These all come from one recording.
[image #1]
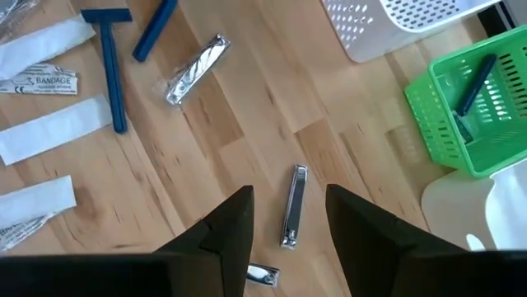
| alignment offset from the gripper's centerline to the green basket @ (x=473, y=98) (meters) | 0.220 to the right and 0.004 up |
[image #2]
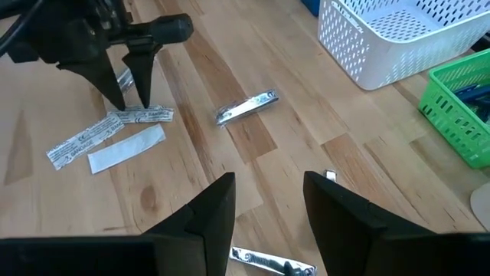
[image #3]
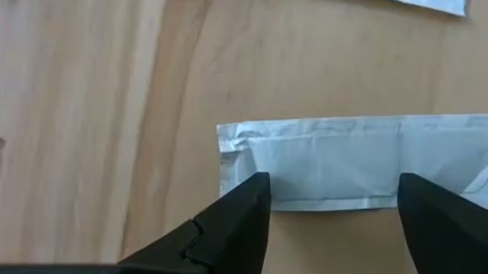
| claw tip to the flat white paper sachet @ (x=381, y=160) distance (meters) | 0.018 |
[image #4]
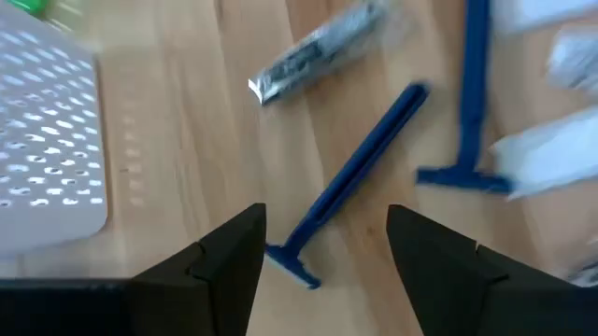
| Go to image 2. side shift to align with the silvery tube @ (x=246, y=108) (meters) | 0.013 to the left |
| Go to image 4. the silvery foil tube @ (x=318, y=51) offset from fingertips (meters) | 0.001 to the left, 0.060 up and 0.072 forward |
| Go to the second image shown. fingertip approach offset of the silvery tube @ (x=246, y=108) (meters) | 0.203 |
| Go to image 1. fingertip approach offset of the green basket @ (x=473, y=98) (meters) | 0.203 |
